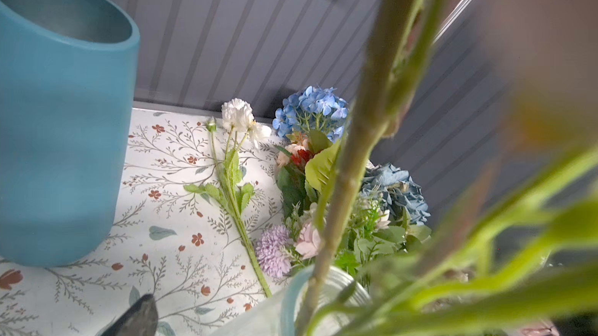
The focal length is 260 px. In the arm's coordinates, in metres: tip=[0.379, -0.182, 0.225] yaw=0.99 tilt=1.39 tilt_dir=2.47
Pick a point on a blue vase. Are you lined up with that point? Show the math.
Blue vase: pixel (54, 121)
Where the gripper would land, going straight down: (267, 308)
Gap right in the image ~ -0.120 m
Gap up in the image ~ 0.088 m
Image right, in the arm's axes = (cos(yaw), sin(yaw)) = (cos(0.99), sin(0.99)) = (0.549, 0.836)
Image up, in the arm's axes = (-sin(yaw), cos(yaw)) = (-0.836, 0.549)
Move = gap right * image right + gap up * image up = -0.120 * (0.549, 0.836) + 0.088 * (-0.836, 0.549) = (-0.139, -0.052) m
New position = tip + move = (0.379, -0.182) + (-0.139, -0.052) = (0.240, -0.234) m
Length of the move = sqrt((-0.139)**2 + (-0.052)**2) = 0.148 m
Lined up (within 0.02 m)? 0.148 >= 0.02, so no
